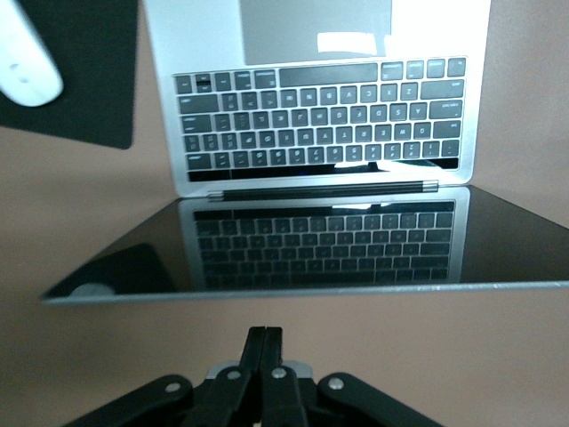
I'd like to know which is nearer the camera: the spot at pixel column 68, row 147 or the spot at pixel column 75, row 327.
The spot at pixel column 68, row 147
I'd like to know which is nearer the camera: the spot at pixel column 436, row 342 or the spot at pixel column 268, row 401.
The spot at pixel column 268, row 401
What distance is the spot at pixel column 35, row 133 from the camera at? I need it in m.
0.351 m
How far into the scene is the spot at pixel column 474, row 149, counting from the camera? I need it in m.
0.335 m
